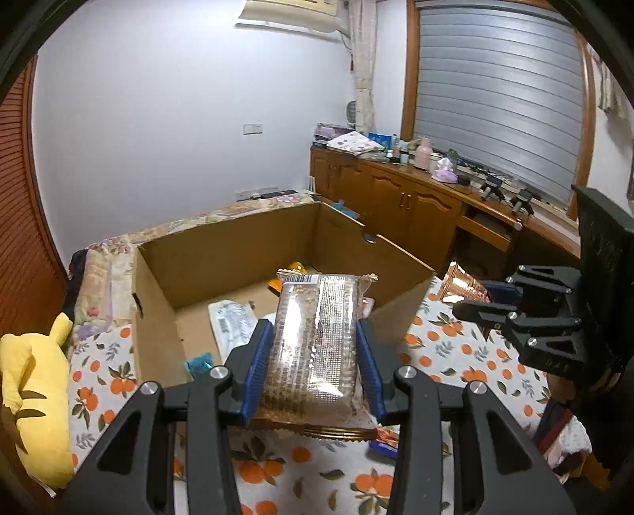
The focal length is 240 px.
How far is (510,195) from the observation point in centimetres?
110.6

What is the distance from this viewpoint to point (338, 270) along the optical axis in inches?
15.69

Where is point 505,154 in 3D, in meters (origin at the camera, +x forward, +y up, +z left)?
(1.127, 0.721, -1.263)

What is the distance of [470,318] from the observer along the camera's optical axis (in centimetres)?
15.6

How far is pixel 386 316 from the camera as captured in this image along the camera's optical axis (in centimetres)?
22.0

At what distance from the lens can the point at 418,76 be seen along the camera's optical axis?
4.620ft

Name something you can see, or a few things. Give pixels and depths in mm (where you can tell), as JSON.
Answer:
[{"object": "cardboard box", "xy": [222, 246], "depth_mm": 341}, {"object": "yellow plush toy", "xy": [32, 400]}, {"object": "clear-wrapped snack bar", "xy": [315, 337]}, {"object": "white packet", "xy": [232, 321], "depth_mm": 312}, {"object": "wooden cabinet", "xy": [400, 194], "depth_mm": 1508}]

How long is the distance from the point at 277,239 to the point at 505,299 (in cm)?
33.0

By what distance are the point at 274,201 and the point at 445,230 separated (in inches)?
41.45

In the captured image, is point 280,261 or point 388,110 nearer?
point 280,261

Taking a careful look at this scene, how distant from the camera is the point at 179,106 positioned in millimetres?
1340

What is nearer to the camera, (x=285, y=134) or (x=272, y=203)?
(x=272, y=203)

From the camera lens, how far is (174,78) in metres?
1.179

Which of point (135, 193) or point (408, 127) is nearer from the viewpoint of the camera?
point (135, 193)

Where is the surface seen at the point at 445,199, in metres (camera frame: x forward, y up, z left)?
(1.231, 0.368, -0.752)

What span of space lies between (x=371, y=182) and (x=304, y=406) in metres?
1.782

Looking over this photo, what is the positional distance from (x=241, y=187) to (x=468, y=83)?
6.756 feet

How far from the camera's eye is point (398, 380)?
2.95 inches
